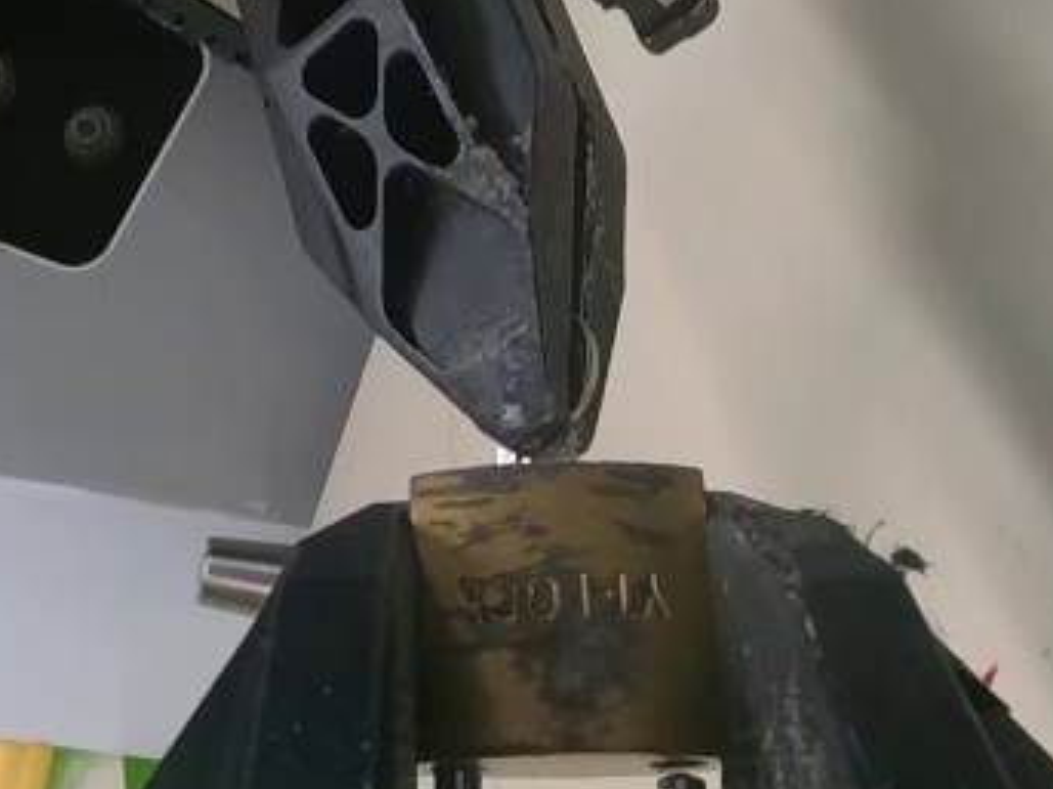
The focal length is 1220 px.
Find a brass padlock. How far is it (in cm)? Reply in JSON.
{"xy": [569, 627], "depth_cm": 9.4}
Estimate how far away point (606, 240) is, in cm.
11.4
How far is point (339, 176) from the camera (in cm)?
11.7
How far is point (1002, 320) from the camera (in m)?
0.186
